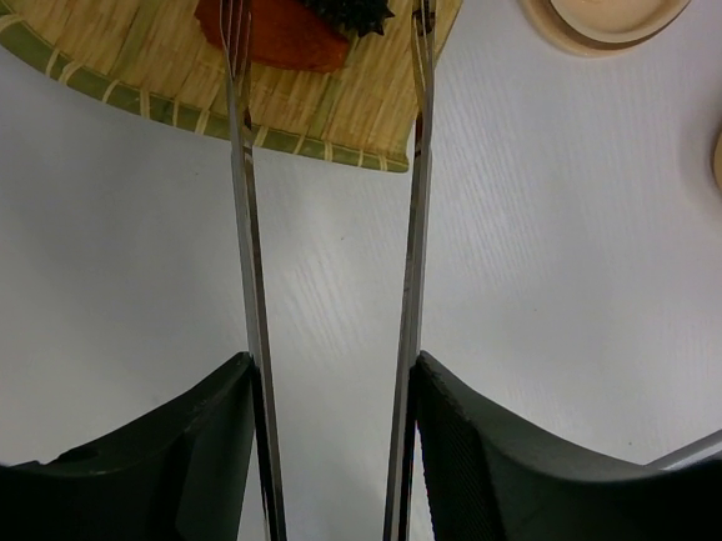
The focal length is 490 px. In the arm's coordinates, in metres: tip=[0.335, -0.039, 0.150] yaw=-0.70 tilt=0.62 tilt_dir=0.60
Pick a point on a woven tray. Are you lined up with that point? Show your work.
Woven tray: at (110, 38)
Where the gripper would land if lowered vertically: (290, 270)
Offset right in the picture: about -0.077 m
Offset up in the picture: about 0.113 m
Picture right, in the arm's axes = (cos(yaw), sin(yaw)) = (cos(-0.70), sin(-0.70)) = (0.765, -0.644)
Picture up, in the arm's axes = (-sin(yaw), cos(yaw)) = (0.644, 0.765)
Move = offset right * picture right + offset up * picture up = -0.077 * (0.765, -0.644) + 0.113 * (0.644, 0.765) = (0.014, 0.136) m
Goal = tip + move = (0.335, -0.039) + (0.014, 0.136) = (0.349, 0.097) m
Distance to move = sqrt(0.014^2 + 0.136^2) = 0.137 m
Lined up (within 0.02 m)? 0.137 >= 0.02, so no
